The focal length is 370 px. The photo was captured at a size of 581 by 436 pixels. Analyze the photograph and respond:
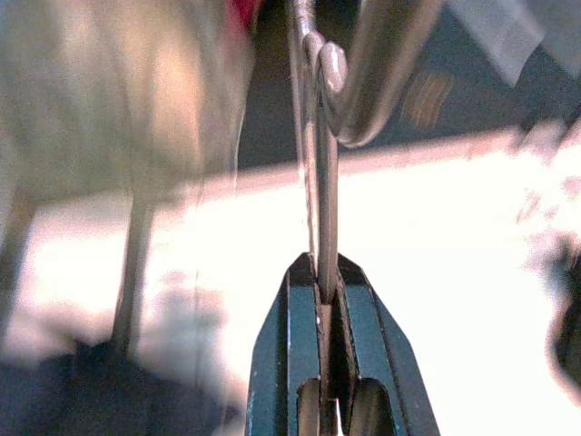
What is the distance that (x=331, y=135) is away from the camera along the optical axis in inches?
2.95

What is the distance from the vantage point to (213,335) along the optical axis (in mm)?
808

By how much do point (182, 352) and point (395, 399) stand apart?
32.30 inches

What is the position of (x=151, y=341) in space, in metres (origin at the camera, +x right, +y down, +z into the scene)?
(-0.309, 0.287, 0.801)

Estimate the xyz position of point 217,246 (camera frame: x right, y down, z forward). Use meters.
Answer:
(-0.184, 0.086, 0.910)

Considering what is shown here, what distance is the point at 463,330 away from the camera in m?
0.774

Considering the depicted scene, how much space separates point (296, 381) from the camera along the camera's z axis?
6.6cm

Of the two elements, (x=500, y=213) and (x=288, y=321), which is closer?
(x=288, y=321)

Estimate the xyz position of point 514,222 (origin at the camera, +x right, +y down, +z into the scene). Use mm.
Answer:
(555, 27, 899)

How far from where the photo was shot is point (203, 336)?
31.83 inches

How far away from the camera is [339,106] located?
2.51 inches

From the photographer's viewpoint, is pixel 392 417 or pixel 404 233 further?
pixel 404 233

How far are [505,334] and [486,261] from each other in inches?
6.59

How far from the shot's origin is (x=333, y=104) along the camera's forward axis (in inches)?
2.59

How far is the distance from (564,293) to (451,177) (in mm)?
366

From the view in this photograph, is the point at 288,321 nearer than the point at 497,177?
Yes

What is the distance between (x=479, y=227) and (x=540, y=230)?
150 mm

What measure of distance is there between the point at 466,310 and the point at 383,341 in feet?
2.744

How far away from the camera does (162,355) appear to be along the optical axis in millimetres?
788

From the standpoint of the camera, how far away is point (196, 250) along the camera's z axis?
907 mm
